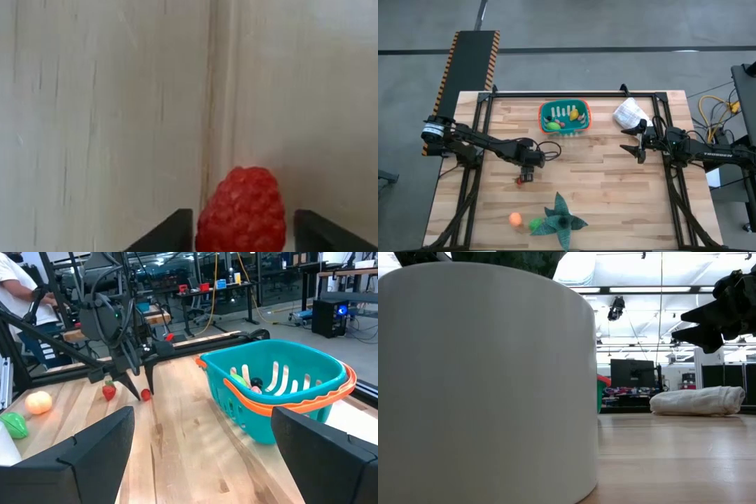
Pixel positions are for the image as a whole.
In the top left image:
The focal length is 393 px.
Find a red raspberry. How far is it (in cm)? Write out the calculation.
Position in the image: (241, 222)
Opposite edges: (198, 221), (285, 221)
Size in pixels = 285 - 198 = 87 px
Physical size ≈ 2.2 cm
Distance = focal length * physical size / size in pixels = 393 * 2.2 / 87 = 9.9 cm
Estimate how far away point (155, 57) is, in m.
0.109
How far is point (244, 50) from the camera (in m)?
0.105
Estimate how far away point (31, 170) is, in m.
0.122
